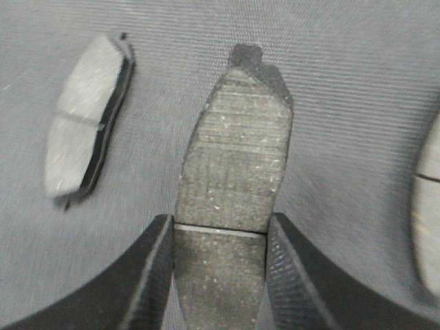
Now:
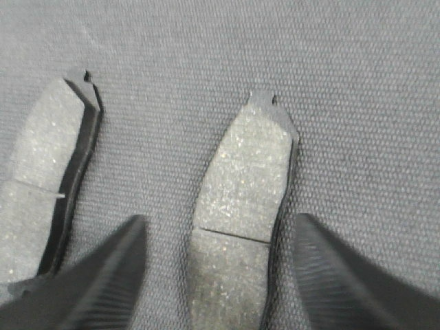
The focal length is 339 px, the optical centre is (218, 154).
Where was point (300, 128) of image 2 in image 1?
[286, 79]
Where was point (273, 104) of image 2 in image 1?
[268, 61]
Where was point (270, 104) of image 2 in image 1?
[266, 59]
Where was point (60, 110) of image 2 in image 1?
[102, 60]
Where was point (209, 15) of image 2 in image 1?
out of view
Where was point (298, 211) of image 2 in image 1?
hidden
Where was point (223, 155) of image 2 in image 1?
moved
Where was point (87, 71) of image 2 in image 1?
[122, 33]
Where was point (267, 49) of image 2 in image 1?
[266, 19]
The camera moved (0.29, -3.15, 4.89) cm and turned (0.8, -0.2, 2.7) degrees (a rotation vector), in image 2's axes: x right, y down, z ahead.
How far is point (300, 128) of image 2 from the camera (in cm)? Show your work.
In image 1: (286, 79)
Lens distortion: small
With the camera's turn undone = (286, 79) rotated by (-0.8, 0.2, -2.7) degrees = (284, 81)
Parallax in y = 81 − 128 = -47 px
Pixels from centre = 81 − 154 = -73 px
Depth = (focal length × move down − pixels from centre × move ahead) ÷ parallax = (339 × (-3.15) − (-73) × 4.89) ÷ (-47) = (-1067.85 − (-356.97)) ÷ (-47) = -710.88 ÷ (-47) = 15.1 cm
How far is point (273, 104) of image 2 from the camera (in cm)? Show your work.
In image 1: (268, 61)
Lens distortion: small
With the camera's turn undone = (268, 61) rotated by (-0.8, 0.2, -2.7) degrees = (265, 64)
Parallax in y = 64 − 104 = -40 px
Pixels from centre = 64 − 154 = -90 px
Depth = (focal length × move down − pixels from centre × move ahead) ÷ parallax = (339 × (-3.15) − (-90) × 4.89) ÷ (-40) = (-1067.85 − (-440.1)) ÷ (-40) = -627.75 ÷ (-40) = 15.7 cm
